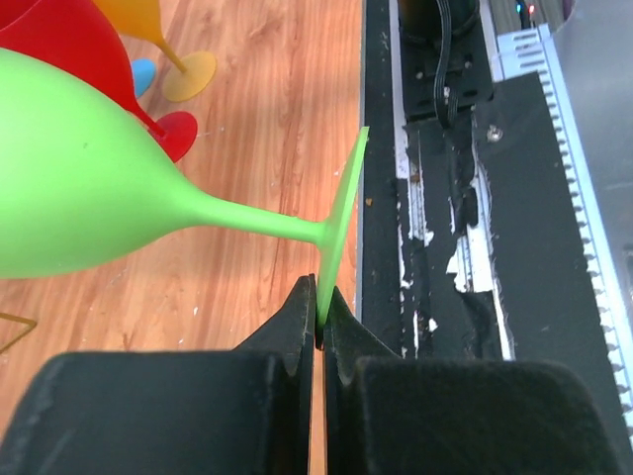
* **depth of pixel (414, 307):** 0.26 meters
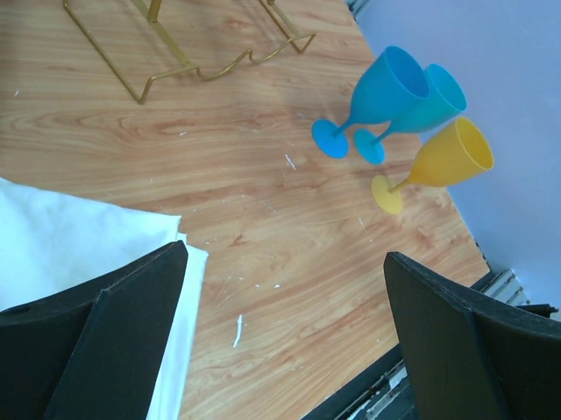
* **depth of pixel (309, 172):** 0.51 meters
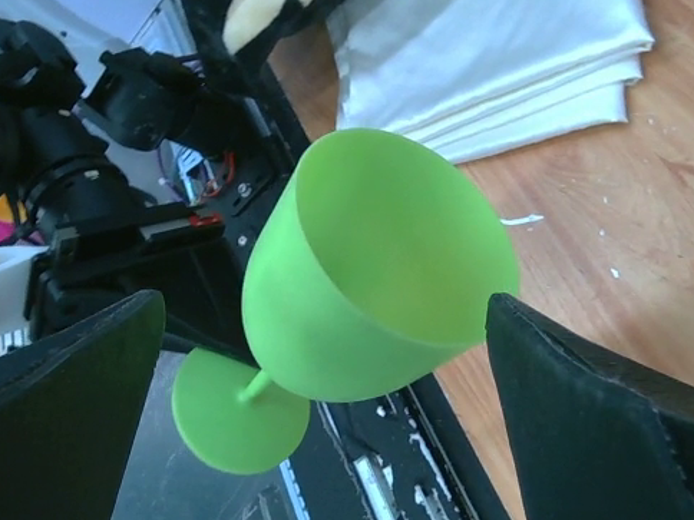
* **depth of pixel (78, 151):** 0.31 meters
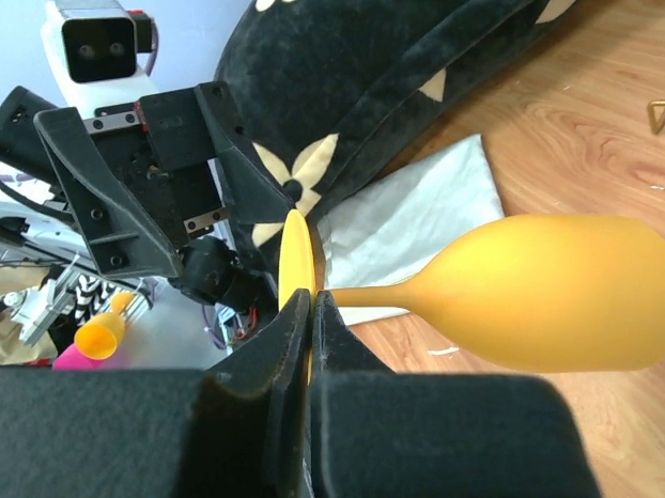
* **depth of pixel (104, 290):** 1.11 meters
